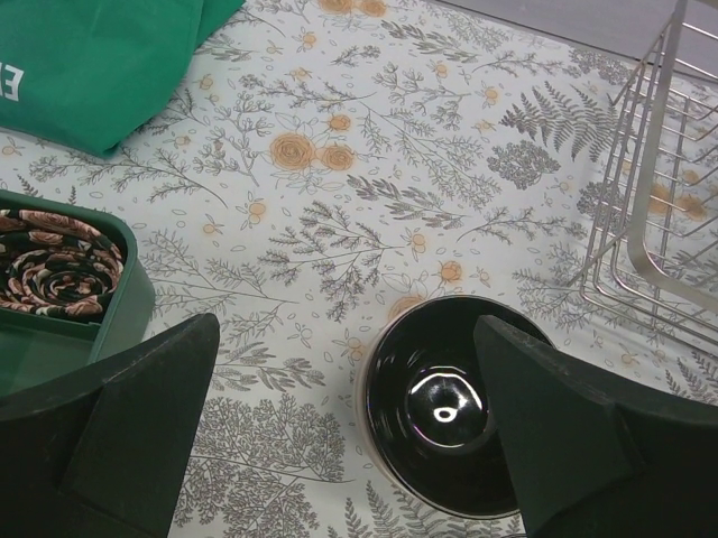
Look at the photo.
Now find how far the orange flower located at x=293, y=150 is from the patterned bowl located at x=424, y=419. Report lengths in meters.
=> Estimated: 0.25 m.
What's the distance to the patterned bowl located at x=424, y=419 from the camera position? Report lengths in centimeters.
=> Roughly 27 cm from the viewpoint.
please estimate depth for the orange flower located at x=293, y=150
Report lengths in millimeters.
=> Its depth is about 393 mm.
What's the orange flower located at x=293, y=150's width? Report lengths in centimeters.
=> Roughly 4 cm.
